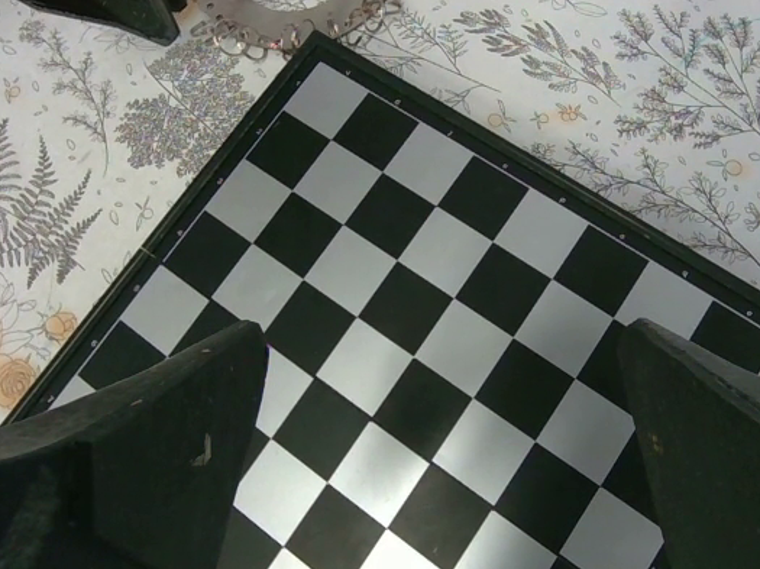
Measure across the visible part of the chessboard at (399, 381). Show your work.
Real span ~ 30.1 cm
Endpoints: (161, 224), (661, 555)
Span in the image = sqrt((661 - 161)**2 + (555 - 224)**2) = 600 px
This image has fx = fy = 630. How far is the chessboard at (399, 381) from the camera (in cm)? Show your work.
Depth = focal length * real span / span in the image = 630 * 30.1 / 600 = 31.6 cm
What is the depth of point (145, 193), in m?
0.371
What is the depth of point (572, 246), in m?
0.319
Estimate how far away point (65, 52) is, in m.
0.400
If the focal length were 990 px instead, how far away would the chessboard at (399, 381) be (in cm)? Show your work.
Depth = focal length * real span / span in the image = 990 * 30.1 / 600 = 49.7 cm
